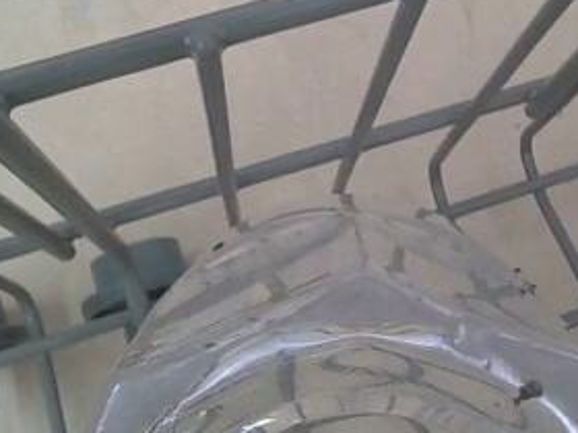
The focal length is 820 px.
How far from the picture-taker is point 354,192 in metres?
0.264

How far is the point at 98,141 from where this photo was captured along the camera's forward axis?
0.266m

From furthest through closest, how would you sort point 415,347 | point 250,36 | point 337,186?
point 337,186 > point 250,36 > point 415,347

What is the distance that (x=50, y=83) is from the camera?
0.104 metres

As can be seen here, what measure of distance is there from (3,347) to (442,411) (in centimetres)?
17.6

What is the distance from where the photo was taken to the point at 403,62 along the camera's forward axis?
0.909ft

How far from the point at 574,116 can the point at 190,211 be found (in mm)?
135

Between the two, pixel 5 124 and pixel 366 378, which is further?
pixel 5 124

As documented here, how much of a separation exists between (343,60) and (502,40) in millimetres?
57

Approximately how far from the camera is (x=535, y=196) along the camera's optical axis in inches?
10.52

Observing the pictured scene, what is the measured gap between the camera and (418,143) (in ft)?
0.886

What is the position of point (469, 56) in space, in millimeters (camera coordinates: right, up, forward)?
(63, 56, 279)

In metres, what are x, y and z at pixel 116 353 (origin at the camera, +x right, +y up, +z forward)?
(-0.052, -0.041, 0.249)

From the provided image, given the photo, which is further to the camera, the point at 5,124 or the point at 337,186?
the point at 337,186

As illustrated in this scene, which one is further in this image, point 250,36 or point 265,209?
point 265,209

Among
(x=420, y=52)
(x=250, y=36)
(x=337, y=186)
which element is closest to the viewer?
(x=250, y=36)

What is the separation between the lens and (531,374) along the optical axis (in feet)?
0.263

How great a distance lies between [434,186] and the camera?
0.870ft

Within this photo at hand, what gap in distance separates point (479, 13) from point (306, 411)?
229 mm

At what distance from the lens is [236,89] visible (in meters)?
0.272

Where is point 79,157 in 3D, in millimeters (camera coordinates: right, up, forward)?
(-66, 19, 264)

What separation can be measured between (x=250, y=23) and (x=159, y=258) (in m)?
0.133
